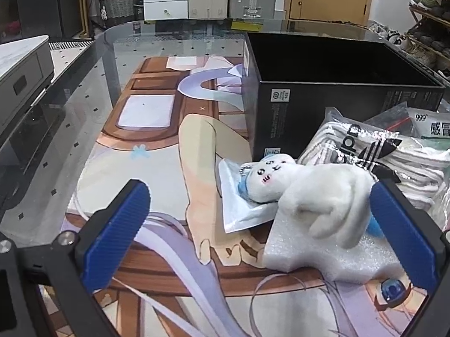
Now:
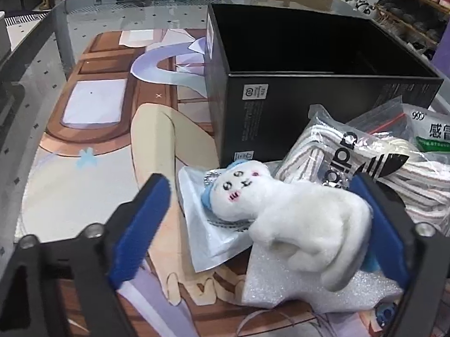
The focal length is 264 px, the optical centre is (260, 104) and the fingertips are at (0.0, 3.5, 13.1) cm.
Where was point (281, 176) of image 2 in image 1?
[302, 162]
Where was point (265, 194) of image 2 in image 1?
[291, 173]
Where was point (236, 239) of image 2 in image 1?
[263, 208]
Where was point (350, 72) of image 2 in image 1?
[361, 81]
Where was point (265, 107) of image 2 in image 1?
[289, 109]
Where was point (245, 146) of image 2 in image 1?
[273, 143]
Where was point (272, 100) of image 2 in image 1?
[295, 104]
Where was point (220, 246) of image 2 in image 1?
[249, 213]
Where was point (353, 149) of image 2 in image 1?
[357, 137]
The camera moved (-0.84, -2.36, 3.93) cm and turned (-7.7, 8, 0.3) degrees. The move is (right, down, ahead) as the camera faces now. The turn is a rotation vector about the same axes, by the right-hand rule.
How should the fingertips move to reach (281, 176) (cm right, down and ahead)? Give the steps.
Same point in image 1: (302, 162)
Lens distortion: small
With the camera's turn undone = (302, 162) rotated by (7.7, -8, -0.3) degrees = (264, 125)
Parallax in y = 125 - 176 = -51 px
Pixels from centre = 125 - 104 = 21 px
Depth = (focal length × move down - pixels from centre × move ahead) / parallax = (264 × (-2.36) - 21 × 3.93) / (-51) = (-623.04 - 82.53) / (-51) = -705.57 / (-51) = 13.8 cm
Right of the camera = (x - centre x) × depth / focal length = (281 - 260) × 13.8 / 264 = 1.1 cm
Down from the camera = (y - centre y) × depth / focal length = (176 - 104) × 13.8 / 264 = 3.8 cm
From the fingertips = (right, down, depth) - fingertips = (1.1, 3.8, 13.8) - (0.0, 3.5, 13.1) = (1.1, 0.3, 0.7) cm
Between the fingers? maybe
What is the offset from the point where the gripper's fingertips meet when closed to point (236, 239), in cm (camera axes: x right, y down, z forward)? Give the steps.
Same point in image 1: (263, 208)
Lens distortion: too large to triangulate
Estimated depth ≈ 12.0 cm
Right of the camera ≈ -1.3 cm
Down from the camera ≈ 6.8 cm
From the fingertips = (right, down, depth) - fingertips = (-1.3, 6.8, 12.0) - (0.0, 3.5, 13.1) = (-1.3, 3.3, -1.1) cm
Between the fingers? no
